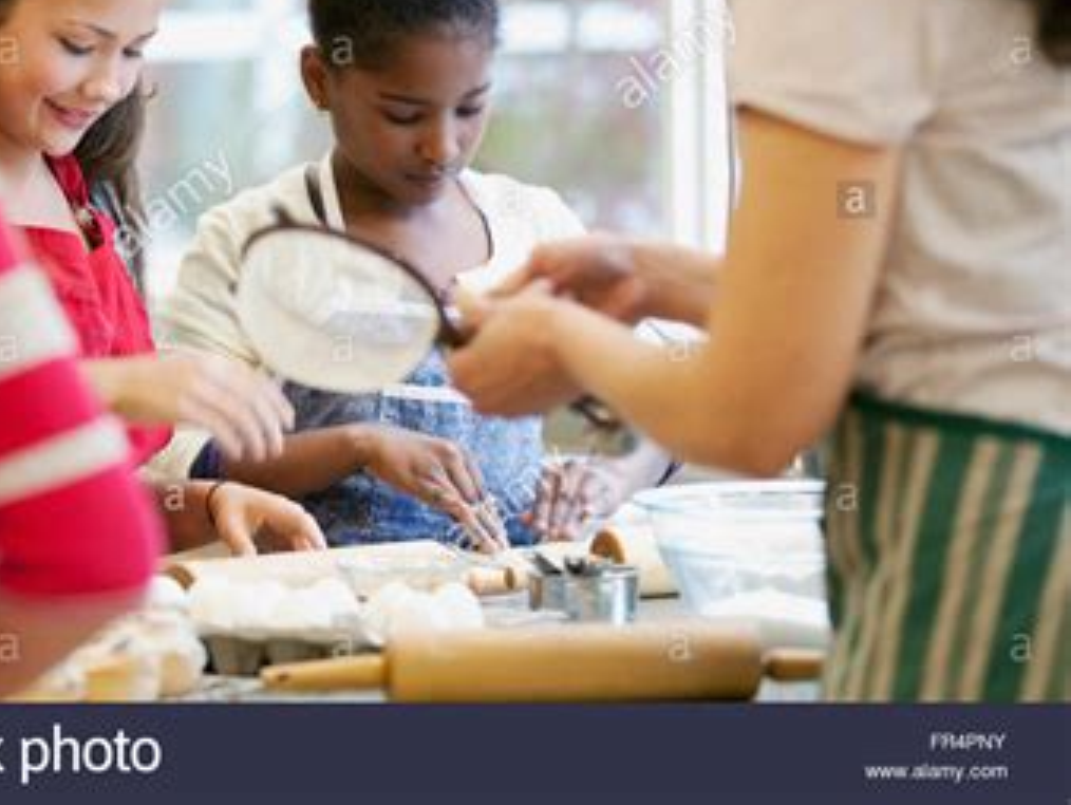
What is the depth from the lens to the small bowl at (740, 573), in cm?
366.5
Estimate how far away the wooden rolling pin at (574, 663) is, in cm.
337.6
